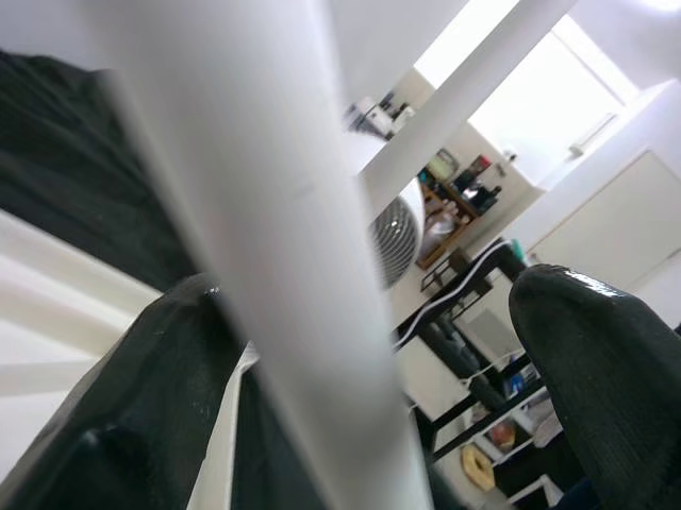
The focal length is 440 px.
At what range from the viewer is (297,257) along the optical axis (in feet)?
0.220

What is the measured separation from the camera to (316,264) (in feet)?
0.224

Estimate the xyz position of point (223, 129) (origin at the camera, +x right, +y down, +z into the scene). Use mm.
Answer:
(-17, -18, 62)

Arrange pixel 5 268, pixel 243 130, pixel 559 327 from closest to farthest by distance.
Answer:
1. pixel 243 130
2. pixel 559 327
3. pixel 5 268

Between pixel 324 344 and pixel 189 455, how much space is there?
27 millimetres

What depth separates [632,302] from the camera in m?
0.072

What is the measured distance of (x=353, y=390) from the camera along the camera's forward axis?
0.078 m

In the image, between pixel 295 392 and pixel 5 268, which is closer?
pixel 295 392

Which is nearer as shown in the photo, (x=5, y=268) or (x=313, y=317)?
(x=313, y=317)

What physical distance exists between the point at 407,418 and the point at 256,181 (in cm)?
5.8

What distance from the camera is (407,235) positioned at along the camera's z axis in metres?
0.625

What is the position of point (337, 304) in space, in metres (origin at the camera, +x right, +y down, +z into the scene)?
(-0.001, 0.008, 0.072)

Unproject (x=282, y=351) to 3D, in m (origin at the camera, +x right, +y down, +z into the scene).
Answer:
(-0.011, 0.017, 0.076)

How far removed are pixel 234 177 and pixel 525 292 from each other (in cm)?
6.7

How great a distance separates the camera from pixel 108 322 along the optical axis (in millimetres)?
282

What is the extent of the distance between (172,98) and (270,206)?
0.070 ft

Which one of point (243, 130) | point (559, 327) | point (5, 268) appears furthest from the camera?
point (5, 268)

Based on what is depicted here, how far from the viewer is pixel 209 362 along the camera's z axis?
76 mm

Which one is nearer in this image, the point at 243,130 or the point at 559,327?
the point at 243,130

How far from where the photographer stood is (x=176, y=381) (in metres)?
0.066

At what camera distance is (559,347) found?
8.3 cm

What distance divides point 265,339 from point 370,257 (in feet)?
0.077

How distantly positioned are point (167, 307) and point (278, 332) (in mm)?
19
